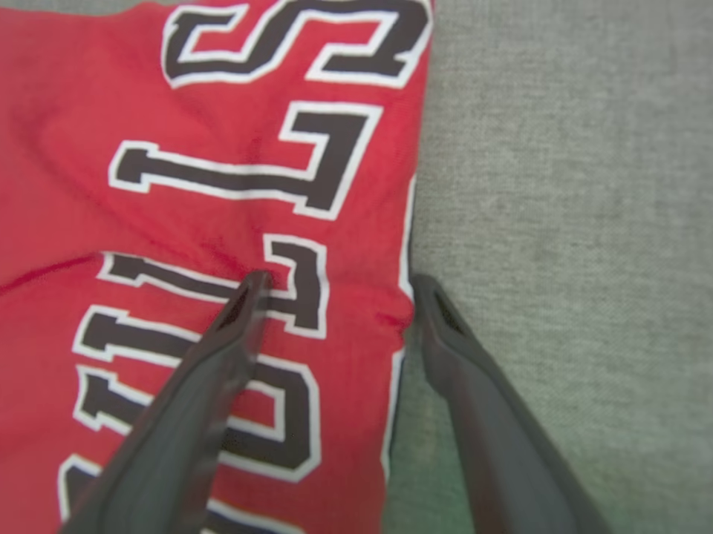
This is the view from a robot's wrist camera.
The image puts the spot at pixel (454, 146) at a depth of 0.096 metres.
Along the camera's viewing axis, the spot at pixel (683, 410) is 0.083 metres out.
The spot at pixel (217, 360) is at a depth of 0.074 metres.
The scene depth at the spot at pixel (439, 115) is 0.097 metres.
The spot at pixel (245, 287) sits 0.092 metres from the camera.
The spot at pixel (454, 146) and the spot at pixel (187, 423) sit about 0.088 metres from each other.
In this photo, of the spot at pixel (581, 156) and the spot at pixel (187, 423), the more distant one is the spot at pixel (581, 156).
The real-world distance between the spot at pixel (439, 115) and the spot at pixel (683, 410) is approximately 0.093 metres.
